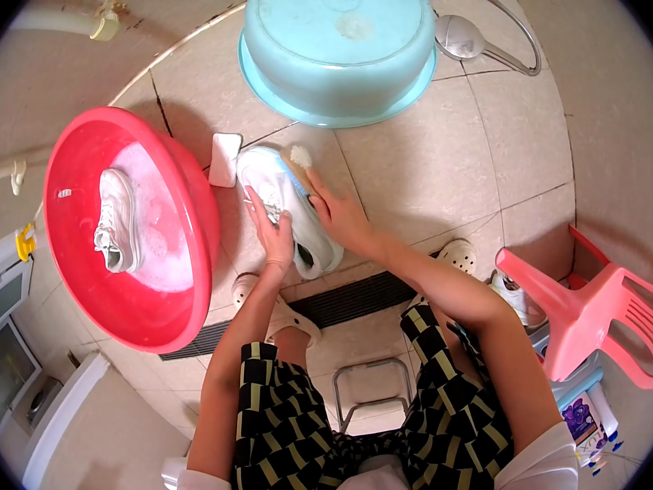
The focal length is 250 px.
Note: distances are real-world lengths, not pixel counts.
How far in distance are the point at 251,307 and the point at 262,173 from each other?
0.22m

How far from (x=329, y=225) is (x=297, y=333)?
0.902 feet

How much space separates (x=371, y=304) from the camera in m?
0.58

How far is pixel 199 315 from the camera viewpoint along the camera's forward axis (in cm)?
36.4

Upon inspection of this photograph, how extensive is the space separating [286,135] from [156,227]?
372 mm

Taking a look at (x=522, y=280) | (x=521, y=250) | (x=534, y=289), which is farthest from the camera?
(x=521, y=250)

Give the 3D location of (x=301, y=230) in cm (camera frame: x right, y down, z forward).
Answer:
(-4.2, -2.5, 42.4)

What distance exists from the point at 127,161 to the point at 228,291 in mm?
417

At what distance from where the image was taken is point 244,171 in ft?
1.33

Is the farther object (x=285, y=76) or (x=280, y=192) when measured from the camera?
(x=280, y=192)

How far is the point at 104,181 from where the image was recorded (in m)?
0.40

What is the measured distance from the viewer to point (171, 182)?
0.28 m

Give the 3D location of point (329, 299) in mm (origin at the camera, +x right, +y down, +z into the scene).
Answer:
(8, 125, 576)

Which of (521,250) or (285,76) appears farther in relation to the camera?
(521,250)

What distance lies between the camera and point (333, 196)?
39.4 centimetres

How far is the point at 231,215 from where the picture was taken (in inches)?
19.92

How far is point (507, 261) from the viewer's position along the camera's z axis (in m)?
0.50

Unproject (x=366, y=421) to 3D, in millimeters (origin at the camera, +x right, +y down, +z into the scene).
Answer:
(159, 695, 806)

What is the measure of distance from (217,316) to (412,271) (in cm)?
50.0

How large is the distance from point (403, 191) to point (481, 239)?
0.24m

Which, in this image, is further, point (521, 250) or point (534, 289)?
point (521, 250)

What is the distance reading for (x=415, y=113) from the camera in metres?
0.42

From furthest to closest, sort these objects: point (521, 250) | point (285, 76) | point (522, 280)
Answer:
point (521, 250), point (522, 280), point (285, 76)
